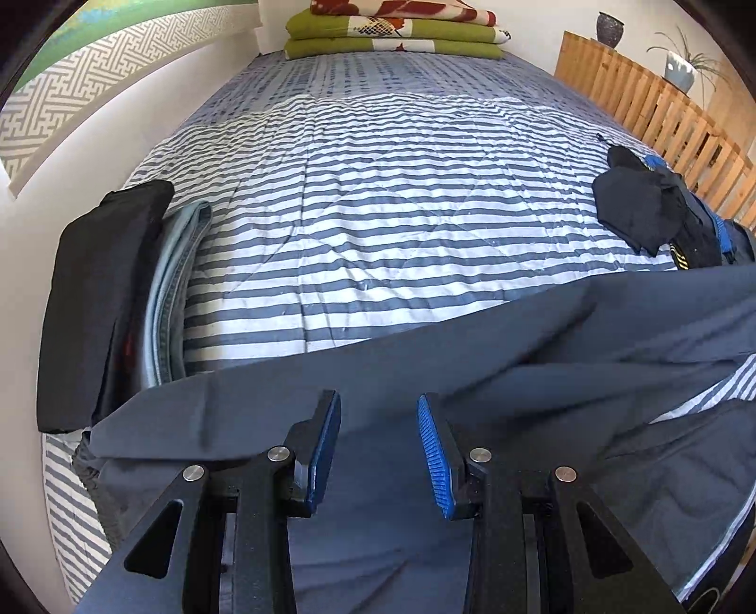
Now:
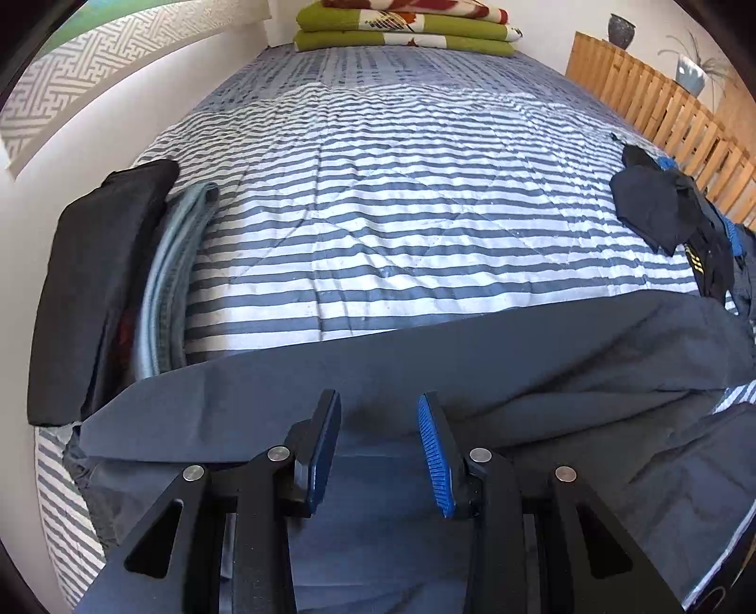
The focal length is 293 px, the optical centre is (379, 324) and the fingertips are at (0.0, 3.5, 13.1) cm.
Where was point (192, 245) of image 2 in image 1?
[188, 262]
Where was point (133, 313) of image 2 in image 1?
[135, 327]
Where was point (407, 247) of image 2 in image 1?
[386, 260]
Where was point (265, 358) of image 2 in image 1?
[265, 366]
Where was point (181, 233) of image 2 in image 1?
[177, 251]
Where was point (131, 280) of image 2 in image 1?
[132, 297]
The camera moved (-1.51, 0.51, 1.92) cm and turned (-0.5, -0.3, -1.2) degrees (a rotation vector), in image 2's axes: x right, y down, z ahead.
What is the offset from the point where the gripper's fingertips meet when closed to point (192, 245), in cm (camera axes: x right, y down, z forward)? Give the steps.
In image 1: (188, 262)
Lens distortion: too large to triangulate
Depth ≈ 21.2 cm
Right of the camera ≈ -16.4 cm
Down from the camera ≈ -7.0 cm
From the fingertips = (right, down, depth) − fingertips = (-16.4, -7.0, 21.2) − (0.0, 3.5, 13.1) = (-16.4, -10.5, 8.1) cm
Between the fingers? no
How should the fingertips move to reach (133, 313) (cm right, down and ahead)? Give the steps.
In image 1: (135, 327)
Lens distortion: too large to triangulate
Depth ≈ 15.5 cm
Right of the camera ≈ -17.8 cm
Down from the camera ≈ -0.8 cm
From the fingertips = (right, down, depth) − fingertips = (-17.8, -0.8, 15.5) − (0.0, 3.5, 13.1) = (-17.8, -4.3, 2.4) cm
Between the fingers? no
